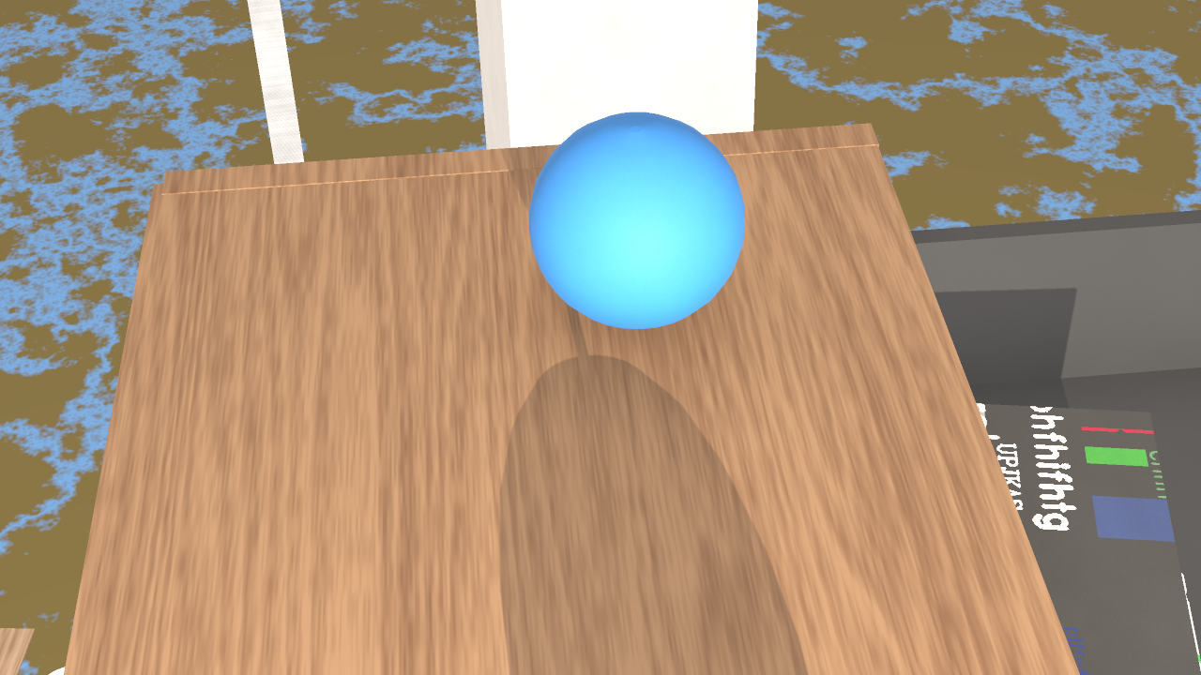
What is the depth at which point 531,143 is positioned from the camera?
74.11 inches

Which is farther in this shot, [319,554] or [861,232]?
[861,232]

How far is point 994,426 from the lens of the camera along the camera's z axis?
0.568 meters

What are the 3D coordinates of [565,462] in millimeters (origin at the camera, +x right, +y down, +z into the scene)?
(-10, 36, 518)

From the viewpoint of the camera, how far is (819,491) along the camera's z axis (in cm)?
50.7

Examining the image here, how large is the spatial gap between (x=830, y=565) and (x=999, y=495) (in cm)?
5.6

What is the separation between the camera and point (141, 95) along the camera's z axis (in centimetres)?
275.3

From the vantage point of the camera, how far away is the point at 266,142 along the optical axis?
104.02 inches

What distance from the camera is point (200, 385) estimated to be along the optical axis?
549mm

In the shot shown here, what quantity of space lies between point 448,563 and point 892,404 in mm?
143

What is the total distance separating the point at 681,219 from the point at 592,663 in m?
0.136

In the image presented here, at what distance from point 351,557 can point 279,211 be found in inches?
6.73

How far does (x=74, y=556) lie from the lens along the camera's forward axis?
199.4cm

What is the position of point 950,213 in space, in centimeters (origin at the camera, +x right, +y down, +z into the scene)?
(48.0, -17.1, 246.2)

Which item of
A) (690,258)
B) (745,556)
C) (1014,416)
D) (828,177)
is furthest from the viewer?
(828,177)

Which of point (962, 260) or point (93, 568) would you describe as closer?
point (93, 568)

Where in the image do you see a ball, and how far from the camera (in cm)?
(636, 220), 52.0 cm

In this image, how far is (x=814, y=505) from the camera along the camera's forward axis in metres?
0.502
